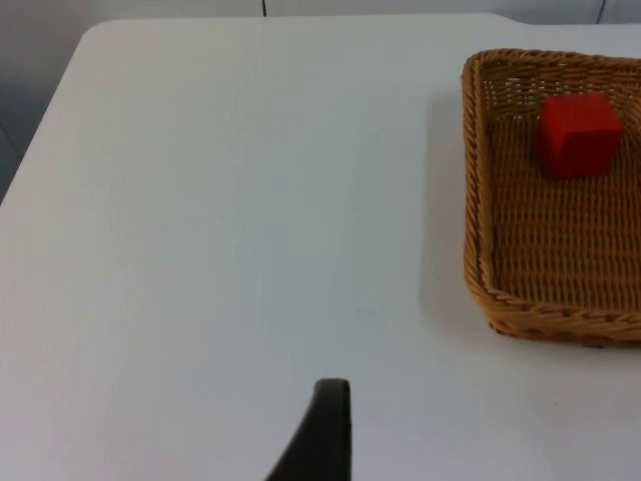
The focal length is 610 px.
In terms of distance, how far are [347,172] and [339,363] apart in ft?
0.648

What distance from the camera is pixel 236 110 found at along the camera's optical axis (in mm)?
630

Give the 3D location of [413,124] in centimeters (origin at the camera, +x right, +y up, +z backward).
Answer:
(8.7, 12.5, -60.7)

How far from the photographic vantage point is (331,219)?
1.738ft

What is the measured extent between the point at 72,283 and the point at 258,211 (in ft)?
0.531

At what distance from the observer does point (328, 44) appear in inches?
27.61

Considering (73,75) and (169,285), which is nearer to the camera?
(169,285)

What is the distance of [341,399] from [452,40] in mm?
643

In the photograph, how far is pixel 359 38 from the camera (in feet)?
2.324

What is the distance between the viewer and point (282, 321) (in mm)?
466

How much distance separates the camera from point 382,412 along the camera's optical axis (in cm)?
41.7

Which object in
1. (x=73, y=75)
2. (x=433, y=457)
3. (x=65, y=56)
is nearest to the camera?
(x=433, y=457)

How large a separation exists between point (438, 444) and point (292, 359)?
0.116 metres

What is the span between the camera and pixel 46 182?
57.0 centimetres

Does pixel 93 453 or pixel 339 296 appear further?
pixel 339 296

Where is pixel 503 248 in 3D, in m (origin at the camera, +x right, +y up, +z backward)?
(0.141, 0.003, -0.487)

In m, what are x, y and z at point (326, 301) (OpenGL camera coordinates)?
(0.001, -0.039, -0.476)

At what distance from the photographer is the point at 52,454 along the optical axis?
40.6 centimetres

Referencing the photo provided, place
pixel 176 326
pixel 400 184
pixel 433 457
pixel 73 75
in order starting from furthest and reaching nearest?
1. pixel 73 75
2. pixel 400 184
3. pixel 176 326
4. pixel 433 457

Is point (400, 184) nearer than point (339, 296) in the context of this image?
No

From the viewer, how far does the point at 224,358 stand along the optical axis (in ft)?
1.467

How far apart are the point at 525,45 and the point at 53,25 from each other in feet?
1.831

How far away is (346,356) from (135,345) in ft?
0.512
